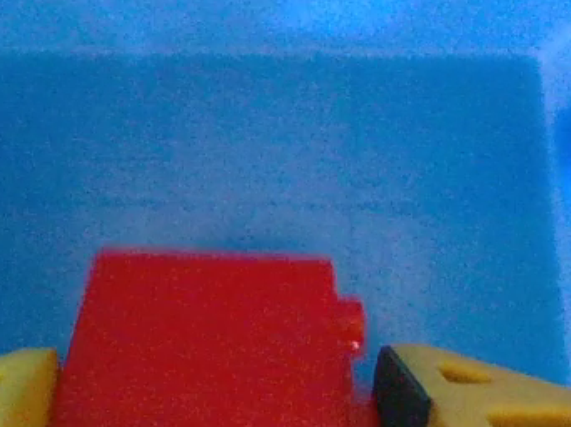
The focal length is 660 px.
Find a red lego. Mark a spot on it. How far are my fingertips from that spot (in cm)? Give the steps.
Where the fingertips would meet: pixel (219, 382), depth ~ 9.3 cm
Red lego: pixel (211, 416), depth ~ 7.3 cm
Forward = object depth - fingertip depth = 7.3 - 9.3 = -2.0 cm
Right of the fingertips ~ -0.1 cm
Down from the fingertips ~ -0.4 cm
Distance = sqrt(forward**2 + right**2 + down**2) = sqrt((-2.0)**2 + (-0.1)**2 + (-0.4)**2) = 2.0 cm
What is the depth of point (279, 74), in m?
0.15
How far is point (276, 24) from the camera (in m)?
0.14
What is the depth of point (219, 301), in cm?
8.3
